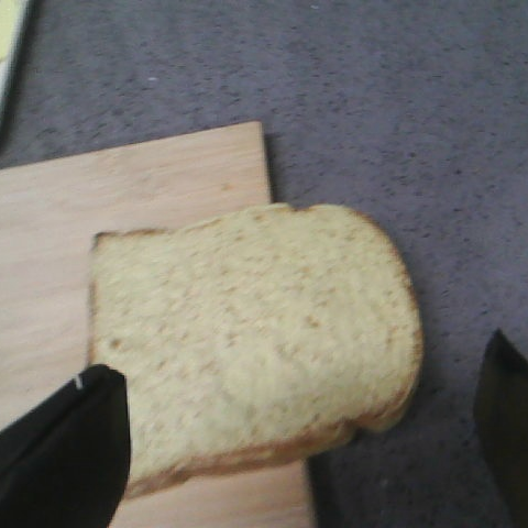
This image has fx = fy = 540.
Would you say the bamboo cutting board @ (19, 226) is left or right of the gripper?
left

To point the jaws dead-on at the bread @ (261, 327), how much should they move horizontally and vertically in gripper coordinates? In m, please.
left: 0.015 metres, down: 0.042 metres

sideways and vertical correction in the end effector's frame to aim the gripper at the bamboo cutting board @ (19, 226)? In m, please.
left: 0.150 metres, down: 0.020 metres

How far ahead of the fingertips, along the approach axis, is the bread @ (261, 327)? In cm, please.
11.0 centimetres

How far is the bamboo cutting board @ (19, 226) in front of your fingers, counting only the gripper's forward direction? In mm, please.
182 millimetres

